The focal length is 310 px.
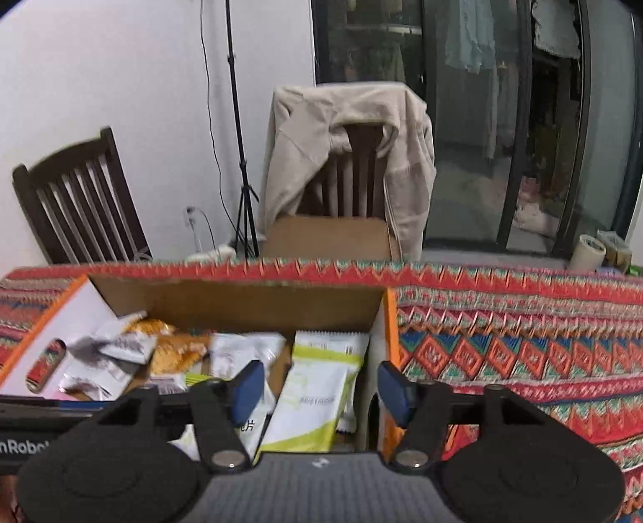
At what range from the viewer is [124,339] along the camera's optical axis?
0.24 meters

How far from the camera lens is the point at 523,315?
0.943ft

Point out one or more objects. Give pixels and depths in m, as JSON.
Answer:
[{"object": "beige jacket", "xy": [303, 148], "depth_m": 0.913}, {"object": "red patterned tablecloth", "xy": [530, 347], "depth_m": 0.247}, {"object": "tape roll", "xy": [587, 253], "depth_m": 1.318}, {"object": "light stand", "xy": [239, 138], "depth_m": 1.417}, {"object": "dark wooden chair", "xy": [77, 196], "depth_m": 0.674}]

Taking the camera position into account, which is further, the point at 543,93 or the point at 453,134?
the point at 543,93

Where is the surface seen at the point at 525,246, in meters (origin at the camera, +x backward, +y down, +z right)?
(-1.778, -0.136, 1.370)

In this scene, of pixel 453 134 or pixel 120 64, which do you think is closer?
pixel 120 64

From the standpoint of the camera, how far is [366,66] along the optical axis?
1468 millimetres

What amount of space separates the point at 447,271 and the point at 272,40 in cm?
144.4

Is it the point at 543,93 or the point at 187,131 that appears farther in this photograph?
the point at 543,93

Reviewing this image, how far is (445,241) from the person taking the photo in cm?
180.5

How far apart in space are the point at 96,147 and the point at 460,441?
1.08 metres

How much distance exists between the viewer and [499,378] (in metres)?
0.22

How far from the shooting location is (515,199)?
62.44 inches

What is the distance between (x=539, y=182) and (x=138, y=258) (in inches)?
133.30

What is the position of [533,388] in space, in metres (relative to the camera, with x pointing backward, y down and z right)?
(-0.208, 0.105, 0.185)

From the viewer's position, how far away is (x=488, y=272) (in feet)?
1.17

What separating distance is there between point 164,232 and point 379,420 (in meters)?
1.24

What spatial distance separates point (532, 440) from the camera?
0.162ft
